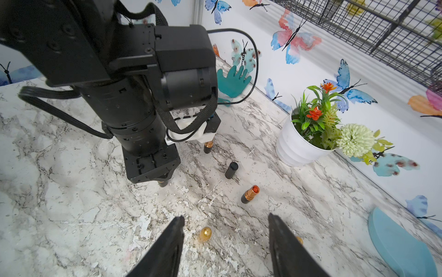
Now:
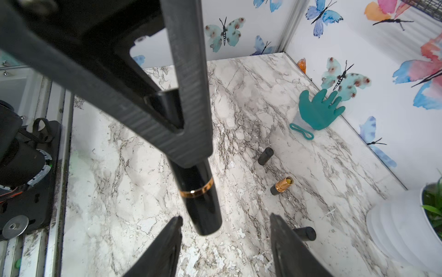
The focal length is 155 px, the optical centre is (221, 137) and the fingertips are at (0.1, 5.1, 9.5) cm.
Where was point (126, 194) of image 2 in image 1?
[57, 198]
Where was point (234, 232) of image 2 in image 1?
[178, 190]
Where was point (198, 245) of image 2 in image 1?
[147, 212]
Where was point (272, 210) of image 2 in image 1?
[207, 164]
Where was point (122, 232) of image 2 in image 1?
[62, 232]
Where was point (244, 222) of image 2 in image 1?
[186, 180]
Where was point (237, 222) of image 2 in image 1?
[179, 182]
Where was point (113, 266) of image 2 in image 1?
[59, 264]
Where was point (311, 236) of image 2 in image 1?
[234, 167]
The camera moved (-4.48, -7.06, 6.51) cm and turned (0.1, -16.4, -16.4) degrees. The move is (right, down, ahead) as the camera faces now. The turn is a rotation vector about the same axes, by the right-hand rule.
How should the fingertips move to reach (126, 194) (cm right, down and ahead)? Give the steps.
Same point in image 1: (57, 198)
Lens distortion: small
With the camera's turn undone = (57, 198) rotated by (-0.1, 16.4, 16.4) degrees = (123, 152)
Disparity in y = 152 - 194 = -42 px
Pixels from centre = 152 - 137 = 15 px
Depth = (focal length * move down - pixels from centre * move ahead) / disparity = (155 * (-7.06) - 15 * 6.51) / (-42) = (-1094.3 - 97.65) / (-42) = -1191.95 / (-42) = 28.4 cm
Right of the camera ≈ -17.6 cm
Down from the camera ≈ 9.7 cm
From the fingertips = (right, down, depth) - fingertips = (-17.6, 9.7, 28.4) - (0.1, 5.1, 9.5) = (-17.7, 4.6, 18.9) cm
Would the fingertips close on that exact spot? no
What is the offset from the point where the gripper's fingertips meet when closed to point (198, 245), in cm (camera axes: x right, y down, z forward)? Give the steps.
Same point in image 1: (147, 212)
Lens distortion: small
With the camera's turn undone = (147, 212) rotated by (-0.1, 16.4, 16.4) degrees = (180, 189)
Disparity in y = 189 - 245 = -56 px
Pixels from centre = 189 - 137 = 52 px
Depth = (focal length * move down - pixels from centre * move ahead) / disparity = (155 * (-7.06) - 52 * 6.51) / (-56) = (-1094.3 - 338.52) / (-56) = -1432.82 / (-56) = 25.6 cm
Right of the camera ≈ -3.9 cm
Down from the camera ≈ 16.7 cm
From the fingertips = (right, down, depth) - fingertips = (-3.9, 16.7, 25.6) - (0.1, 5.1, 9.5) = (-4.0, 11.6, 16.1) cm
Would the fingertips close on that exact spot? no
